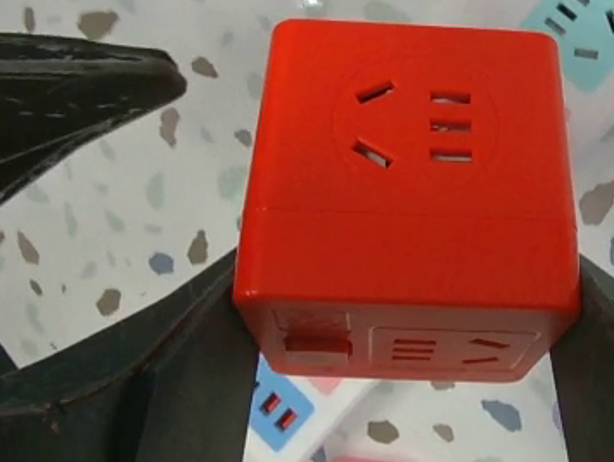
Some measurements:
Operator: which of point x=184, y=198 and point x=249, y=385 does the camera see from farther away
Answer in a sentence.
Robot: For point x=184, y=198 versus point x=249, y=385, the deeper object is point x=184, y=198.
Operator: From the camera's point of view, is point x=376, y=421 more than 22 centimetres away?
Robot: yes
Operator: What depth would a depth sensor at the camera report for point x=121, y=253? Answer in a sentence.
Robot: The camera depth at point x=121, y=253 is 38.1 centimetres.
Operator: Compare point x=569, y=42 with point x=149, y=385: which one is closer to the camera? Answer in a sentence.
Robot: Measured from the camera, the closer of point x=569, y=42 and point x=149, y=385 is point x=149, y=385.
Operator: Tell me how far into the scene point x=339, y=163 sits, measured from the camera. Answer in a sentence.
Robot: Point x=339, y=163 sits 12.1 centimetres from the camera.
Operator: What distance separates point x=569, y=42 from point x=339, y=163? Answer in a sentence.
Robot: A string stretched from point x=569, y=42 to point x=339, y=163 would measure 13.6 centimetres.
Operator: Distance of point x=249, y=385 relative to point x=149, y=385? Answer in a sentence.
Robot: The vector from point x=149, y=385 to point x=249, y=385 has a length of 5.0 centimetres.
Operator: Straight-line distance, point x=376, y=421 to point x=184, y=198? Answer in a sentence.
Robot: Measured in 3D, the distance from point x=376, y=421 to point x=184, y=198 is 14.4 centimetres.
